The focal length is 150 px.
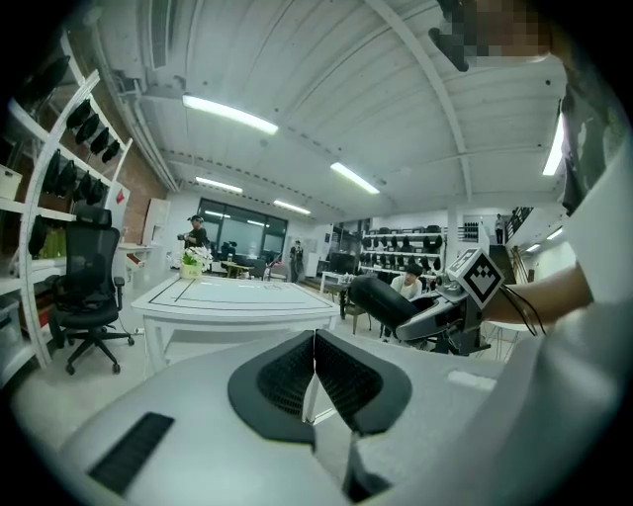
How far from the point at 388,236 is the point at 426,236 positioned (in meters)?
0.878

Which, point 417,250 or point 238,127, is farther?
point 417,250

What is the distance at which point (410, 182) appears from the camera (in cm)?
259.7

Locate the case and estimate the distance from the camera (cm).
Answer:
(382, 299), 21.2 cm

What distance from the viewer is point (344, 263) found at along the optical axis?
11.097 feet

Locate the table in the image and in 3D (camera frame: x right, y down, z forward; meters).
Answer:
(232,293), at (-0.389, 0.184, 0.632)

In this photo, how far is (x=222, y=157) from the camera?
2.638 meters

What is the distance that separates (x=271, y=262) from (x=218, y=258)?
190.6 centimetres

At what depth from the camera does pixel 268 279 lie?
383.5 centimetres

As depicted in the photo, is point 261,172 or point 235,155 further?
point 261,172

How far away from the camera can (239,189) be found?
3546 millimetres

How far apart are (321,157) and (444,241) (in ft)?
10.311

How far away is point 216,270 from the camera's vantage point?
456.9cm

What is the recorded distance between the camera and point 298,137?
6.541 feet

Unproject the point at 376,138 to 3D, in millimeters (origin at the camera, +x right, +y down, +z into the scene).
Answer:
(883, -1695, 1789)

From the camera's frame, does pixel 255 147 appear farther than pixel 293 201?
No

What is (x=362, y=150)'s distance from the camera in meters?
2.105

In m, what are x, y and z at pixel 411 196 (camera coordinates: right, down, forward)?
(2.297, -1.386, 3.099)

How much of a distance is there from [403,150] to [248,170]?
328.8 cm
